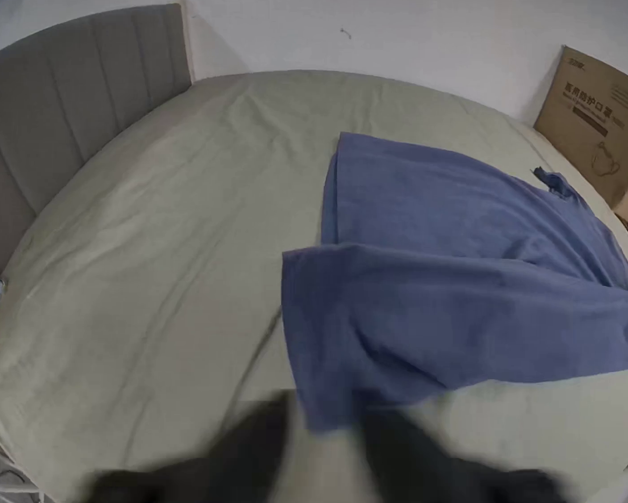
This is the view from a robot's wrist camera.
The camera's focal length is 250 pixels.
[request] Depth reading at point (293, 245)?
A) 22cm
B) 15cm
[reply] A
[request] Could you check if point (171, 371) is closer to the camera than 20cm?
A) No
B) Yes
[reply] B
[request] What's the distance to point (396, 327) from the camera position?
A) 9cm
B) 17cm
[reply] B
